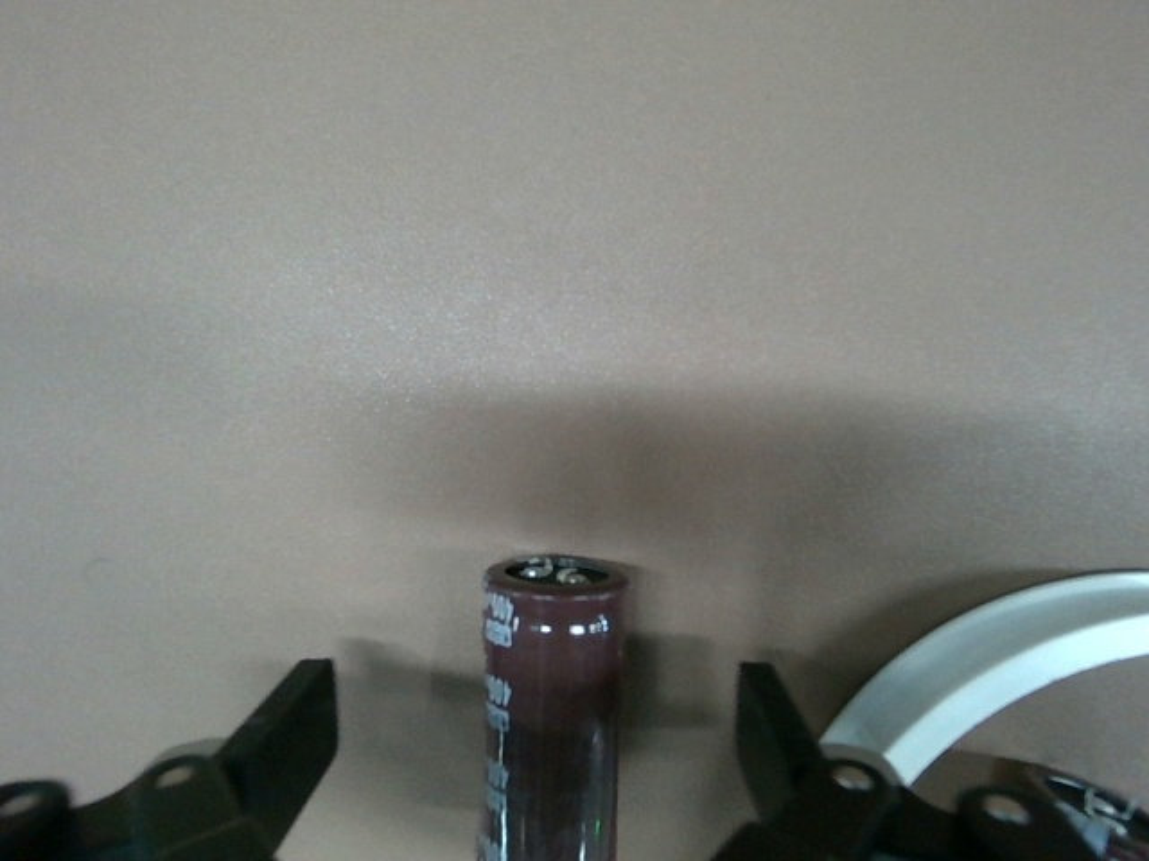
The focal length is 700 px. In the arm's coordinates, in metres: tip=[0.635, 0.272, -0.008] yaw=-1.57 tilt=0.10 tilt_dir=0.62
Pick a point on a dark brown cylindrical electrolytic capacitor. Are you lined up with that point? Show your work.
Dark brown cylindrical electrolytic capacitor: at (550, 709)
Spot straight below the gripper: (536, 701)
Error right in the image ≈ 0.006 m
Error up in the image ≈ 0.009 m
Image right, in the arm's axes = (cos(yaw), sin(yaw)) = (cos(-1.57), sin(-1.57)) = (0.001, -1.000)
Image up, in the arm's axes = (-sin(yaw), cos(yaw)) = (1.000, 0.001)
Move = error right × image right + error up × image up = 0.006 × (0.001, -1.000) + 0.009 × (1.000, 0.001) = (0.009, -0.006) m
Goal = tip + move = (0.635, 0.272) + (0.009, -0.006) = (0.644, 0.266) m
Length of the move = √(0.009² + (-0.006)²) = 0.011 m
Lined up (within 0.02 m)? 0.011 < 0.02, so yes
